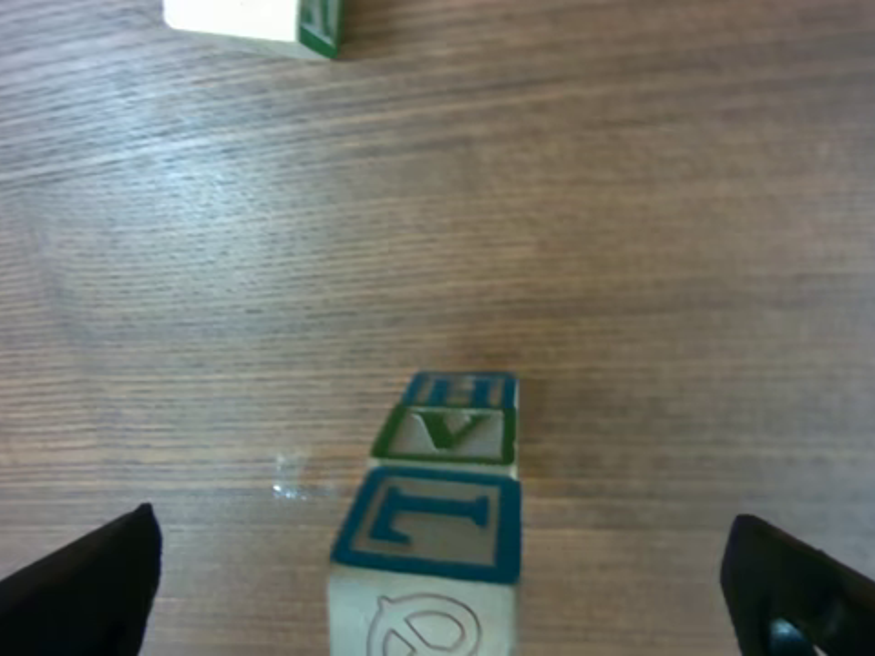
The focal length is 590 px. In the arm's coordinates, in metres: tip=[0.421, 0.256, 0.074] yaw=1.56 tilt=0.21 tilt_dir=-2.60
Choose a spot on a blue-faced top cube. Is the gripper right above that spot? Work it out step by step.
Blue-faced top cube: at (440, 389)
Spot straight below the gripper: (439, 543)
Offset right in the picture ≈ -0.008 m
Offset up in the picture ≈ 0.004 m
Picture right, in the arm's axes = (cos(yaw), sin(yaw)) = (cos(1.56), sin(1.56)) = (0.011, 1.000)
Picture up, in the arm's axes = (-sin(yaw), cos(yaw)) = (-1.000, 0.011)
Move = offset right * picture right + offset up * picture up = -0.008 * (0.011, 1.000) + 0.004 * (-1.000, 0.011) = (-0.004, -0.008) m
New position = tip + move = (0.421, 0.256) + (-0.004, -0.008) = (0.417, 0.248) m
Distance to move = sqrt((-0.004)^2 + (-0.008)^2) = 0.009 m
Lined up (within 0.02 m)? 0.009 < 0.02, so yes
